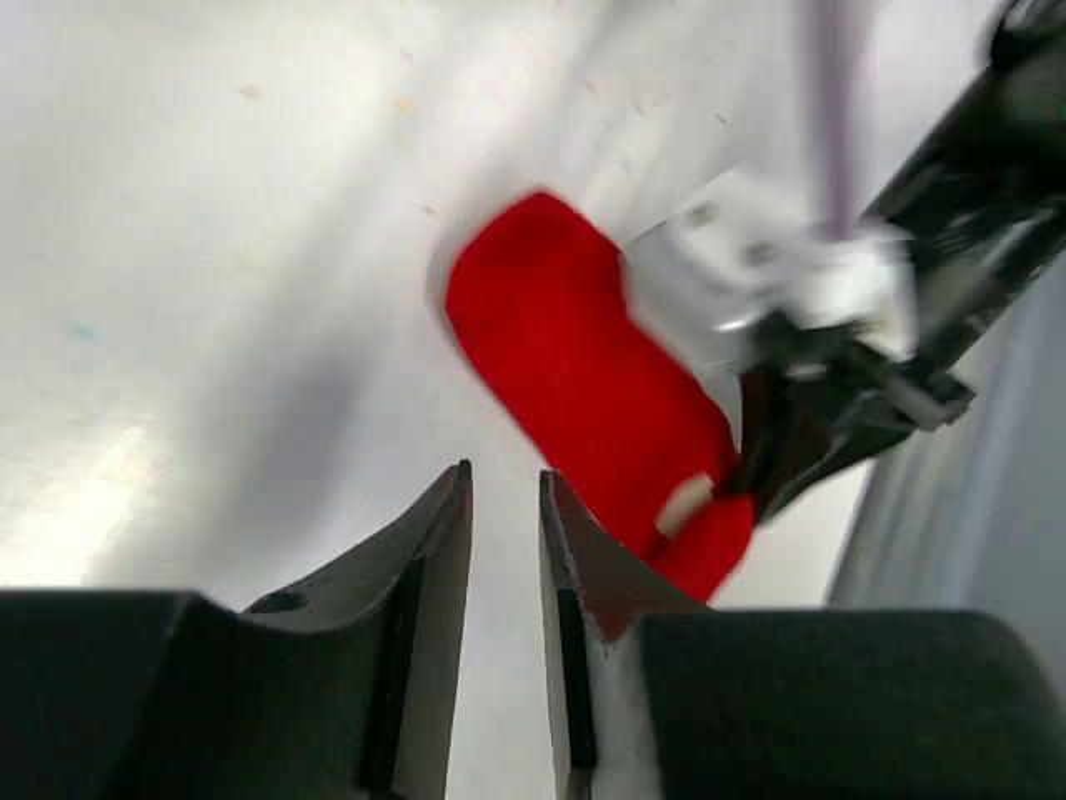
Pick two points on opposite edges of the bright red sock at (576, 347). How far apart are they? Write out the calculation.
Real size ≈ 17.9 cm
Opposite edges: (485, 231), (741, 557)
Size in the image = √((741 − 485)² + (557 − 231)²) = 415 px
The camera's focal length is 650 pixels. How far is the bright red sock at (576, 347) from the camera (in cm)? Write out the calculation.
Depth = focal length × real size ÷ size in the image = 650 × 17.9 ÷ 415 = 28.0 cm
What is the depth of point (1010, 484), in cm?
41.9
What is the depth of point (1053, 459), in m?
0.441
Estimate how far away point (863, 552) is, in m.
0.361
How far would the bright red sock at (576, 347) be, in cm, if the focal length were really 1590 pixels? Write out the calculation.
Depth = focal length × real size ÷ size in the image = 1590 × 17.9 ÷ 415 = 68.6 cm
